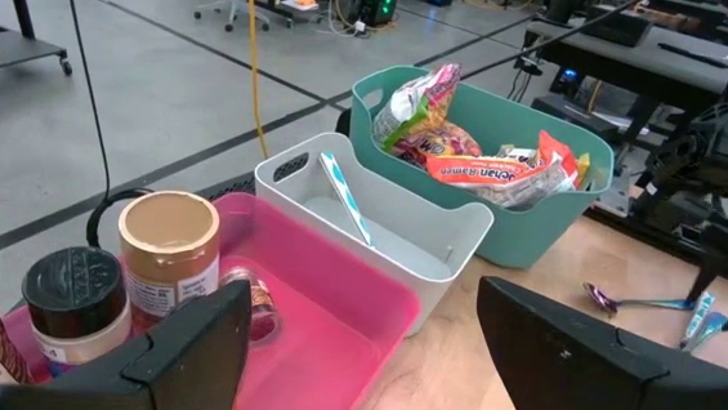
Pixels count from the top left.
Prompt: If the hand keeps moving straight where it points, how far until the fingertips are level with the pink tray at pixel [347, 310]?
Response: Approximately 204 millimeters.

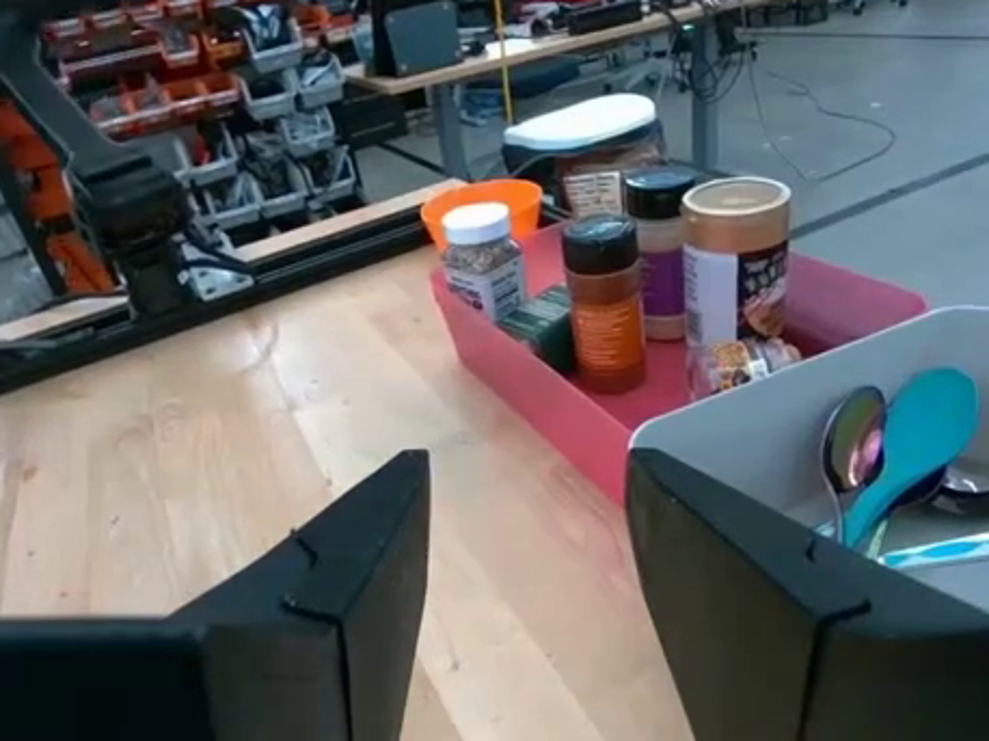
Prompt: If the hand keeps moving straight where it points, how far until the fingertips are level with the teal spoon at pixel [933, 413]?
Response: Approximately 187 millimeters.

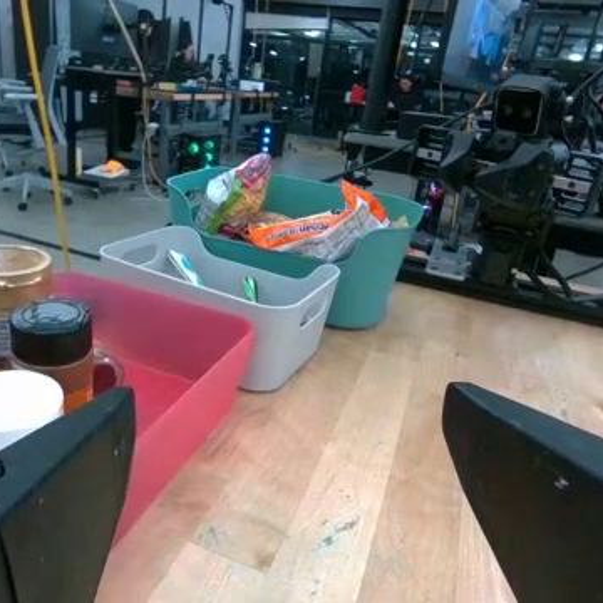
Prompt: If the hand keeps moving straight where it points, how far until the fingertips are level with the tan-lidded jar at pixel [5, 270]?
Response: Approximately 225 millimeters.

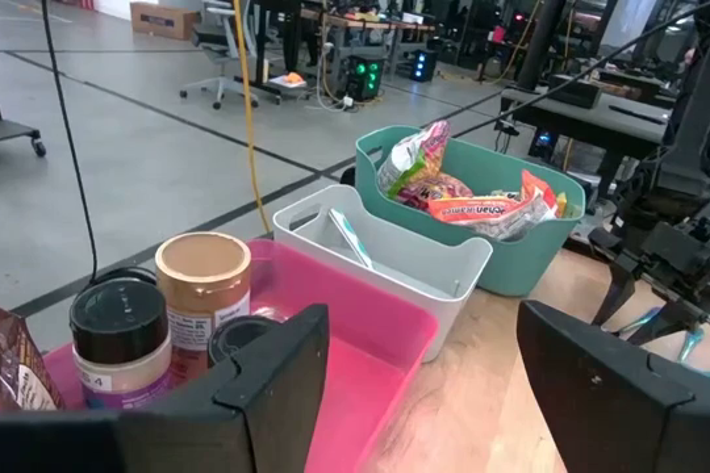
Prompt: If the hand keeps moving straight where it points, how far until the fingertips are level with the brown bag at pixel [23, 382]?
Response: Approximately 53 millimeters.

